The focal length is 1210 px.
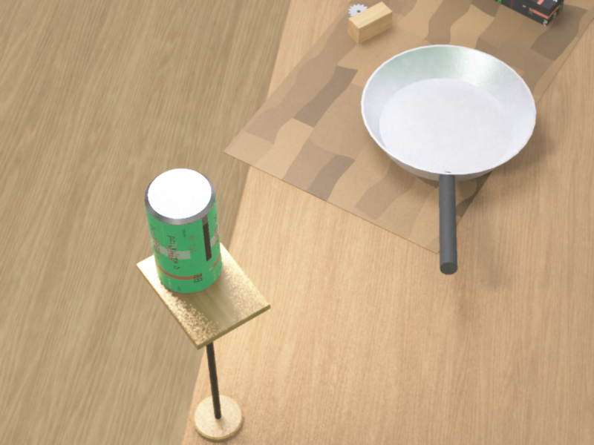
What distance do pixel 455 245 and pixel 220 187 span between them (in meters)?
1.369

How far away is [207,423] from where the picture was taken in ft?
4.670

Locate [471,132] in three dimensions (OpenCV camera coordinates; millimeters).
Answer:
(245, -126, 1695)

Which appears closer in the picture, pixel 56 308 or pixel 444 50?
pixel 444 50

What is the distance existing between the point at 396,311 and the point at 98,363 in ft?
3.807

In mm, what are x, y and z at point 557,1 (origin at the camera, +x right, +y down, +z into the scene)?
(390, -330, 1810)

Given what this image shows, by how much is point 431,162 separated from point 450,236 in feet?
0.596

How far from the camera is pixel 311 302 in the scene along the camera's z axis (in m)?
1.533

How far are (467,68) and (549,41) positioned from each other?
153 mm

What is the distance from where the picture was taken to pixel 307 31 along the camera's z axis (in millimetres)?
1823

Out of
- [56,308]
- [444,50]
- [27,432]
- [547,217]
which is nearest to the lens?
[547,217]

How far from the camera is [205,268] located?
1.169 meters

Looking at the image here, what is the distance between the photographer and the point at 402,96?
173.6 centimetres

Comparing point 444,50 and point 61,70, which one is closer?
point 444,50

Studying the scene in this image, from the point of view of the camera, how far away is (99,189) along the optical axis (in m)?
2.812

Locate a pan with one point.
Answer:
(448, 121)

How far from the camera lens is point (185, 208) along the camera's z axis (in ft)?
3.635

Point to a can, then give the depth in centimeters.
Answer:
[184,230], 110.9 centimeters

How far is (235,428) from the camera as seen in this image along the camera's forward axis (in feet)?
4.656
